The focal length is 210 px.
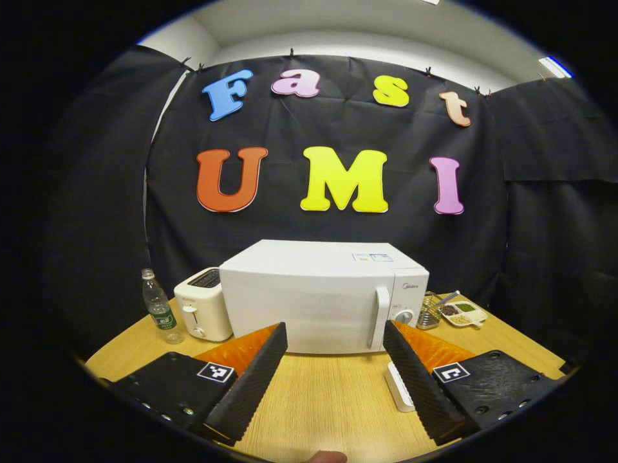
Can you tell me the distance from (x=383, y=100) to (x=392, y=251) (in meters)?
0.783

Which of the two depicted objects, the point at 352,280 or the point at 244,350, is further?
the point at 352,280

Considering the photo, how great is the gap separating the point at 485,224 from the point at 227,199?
3.796 feet

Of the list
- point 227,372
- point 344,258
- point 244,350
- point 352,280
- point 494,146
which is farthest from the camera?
point 494,146

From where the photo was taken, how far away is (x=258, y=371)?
85mm

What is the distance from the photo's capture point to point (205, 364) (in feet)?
0.235

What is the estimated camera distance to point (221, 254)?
29.91 inches

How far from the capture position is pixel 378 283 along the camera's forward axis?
13.14 inches

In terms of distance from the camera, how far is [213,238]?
2.474 feet

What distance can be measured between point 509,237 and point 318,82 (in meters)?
1.269

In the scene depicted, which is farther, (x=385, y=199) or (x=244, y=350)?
(x=385, y=199)

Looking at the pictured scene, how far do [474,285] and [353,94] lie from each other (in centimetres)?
120.8

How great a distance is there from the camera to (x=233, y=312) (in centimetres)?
36.1

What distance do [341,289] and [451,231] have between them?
0.701m

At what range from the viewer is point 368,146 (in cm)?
74.3

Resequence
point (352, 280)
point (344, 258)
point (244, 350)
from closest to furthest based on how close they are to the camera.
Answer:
point (244, 350)
point (352, 280)
point (344, 258)

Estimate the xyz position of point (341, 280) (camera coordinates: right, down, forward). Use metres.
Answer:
(0.053, 0.093, 0.334)

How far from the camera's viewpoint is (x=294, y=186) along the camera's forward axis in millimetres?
758

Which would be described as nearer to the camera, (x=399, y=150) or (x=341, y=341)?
(x=341, y=341)

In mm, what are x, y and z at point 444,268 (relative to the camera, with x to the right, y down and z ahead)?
(598, 188, 758)

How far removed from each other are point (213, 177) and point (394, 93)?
919mm

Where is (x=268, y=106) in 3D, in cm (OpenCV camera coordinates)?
(-19.8, -60.7, 72.1)

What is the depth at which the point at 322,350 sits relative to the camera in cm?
37.2
